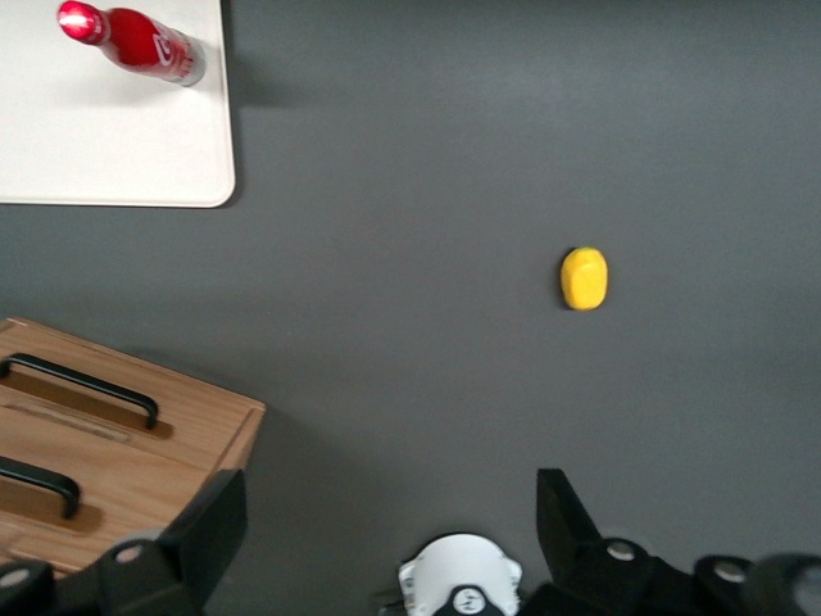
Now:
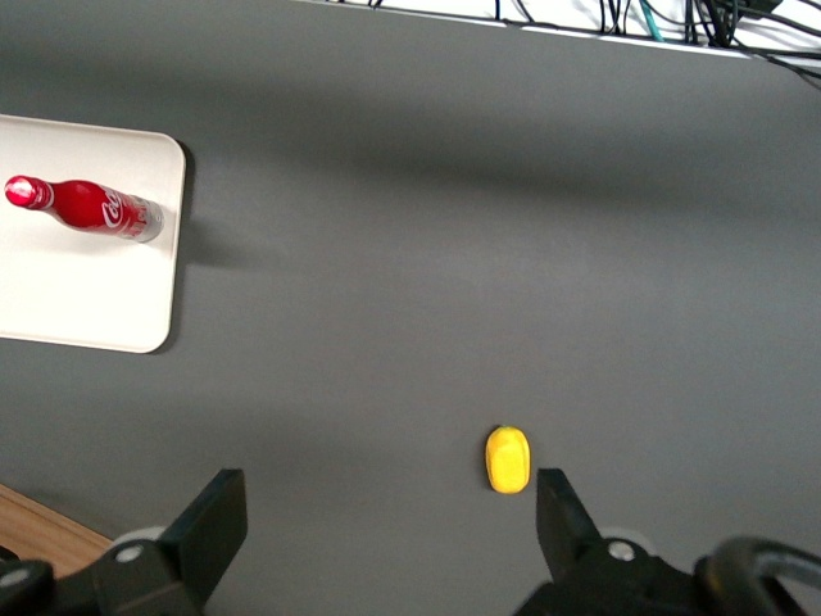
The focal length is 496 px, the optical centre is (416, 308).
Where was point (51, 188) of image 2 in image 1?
[105, 16]
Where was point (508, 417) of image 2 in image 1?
[584, 238]
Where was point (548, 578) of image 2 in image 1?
[617, 382]
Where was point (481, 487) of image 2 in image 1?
[558, 307]
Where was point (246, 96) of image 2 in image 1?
out of view
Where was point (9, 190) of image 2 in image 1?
[64, 20]
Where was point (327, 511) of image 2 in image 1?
[413, 342]
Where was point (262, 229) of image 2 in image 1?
[316, 58]
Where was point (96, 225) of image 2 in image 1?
[150, 63]
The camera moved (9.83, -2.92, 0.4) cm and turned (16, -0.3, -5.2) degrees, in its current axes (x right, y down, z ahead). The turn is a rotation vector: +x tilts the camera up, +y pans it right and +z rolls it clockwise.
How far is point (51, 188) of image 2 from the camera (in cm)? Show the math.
Match in image 1: (105, 16)
Lens distortion: small
With the camera's turn undone = (105, 16) rotated by (-16, 0.3, 5.2) degrees = (163, 158)
Parallax in x = 163 - 51 = 112 px
Pixels from centre = 163 - 416 = -253 px
Depth = (focal length * move right - pixels from centre * move ahead) / parallax = (496 * 9.83 - (-253) * 0.4) / 112 = (4875.68 - (-101.2)) / 112 = 4976.88 / 112 = 44.4 cm
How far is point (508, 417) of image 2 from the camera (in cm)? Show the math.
Match in image 1: (584, 238)
Lens distortion: small
With the camera's turn undone = (584, 238) rotated by (-16, 0.3, 5.2) degrees = (587, 393)
Parallax in x = 587 - 508 = 79 px
Pixels from centre = 587 - 416 = 171 px
Depth = (focal length * move right - pixels from centre * move ahead) / parallax = (496 * 9.83 - 171 * 0.4) / 79 = (4875.68 - 68.4) / 79 = 4807.28 / 79 = 60.9 cm
